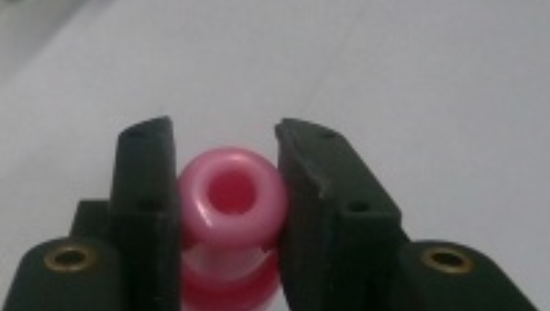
What depth would a depth sensor at the camera report for the pink bead at (232, 199) (centimeters)? Roughly is fine.
11 cm.

Is it pixel (501, 48) or pixel (174, 183) that's closer to the camera?
Pixel (174, 183).

I'd like the distance from the camera to pixel (59, 125). I need it in centimeters. Roughly is fine.
16 cm.

What is the depth value of pixel (490, 232) (centimeters)? Roughly is fine.
18 cm.

what is distance of pixel (457, 42) to the camera
I need it in centimeters. Roughly is fine.
22 cm.

I'm wondering how far the pink bead at (232, 199) is from pixel (457, 42). I need it in centimeters. Roughly is fine.
14 cm.

Give me the depth of pixel (353, 12). I need it in centimeters. Roughly is fine.
21 cm.

